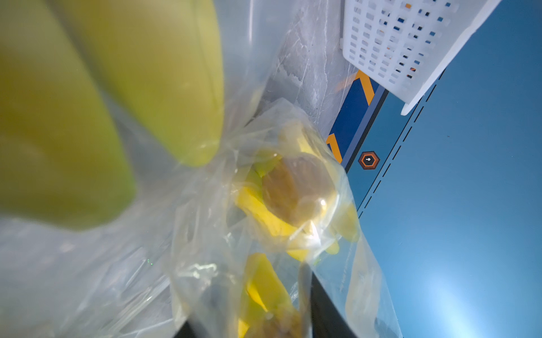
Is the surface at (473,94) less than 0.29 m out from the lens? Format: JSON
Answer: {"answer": false}
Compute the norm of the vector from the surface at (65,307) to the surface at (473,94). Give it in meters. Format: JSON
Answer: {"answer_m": 0.625}
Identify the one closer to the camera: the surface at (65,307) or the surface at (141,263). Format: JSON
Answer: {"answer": "surface at (65,307)"}
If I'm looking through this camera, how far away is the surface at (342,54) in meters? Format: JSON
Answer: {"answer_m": 0.275}
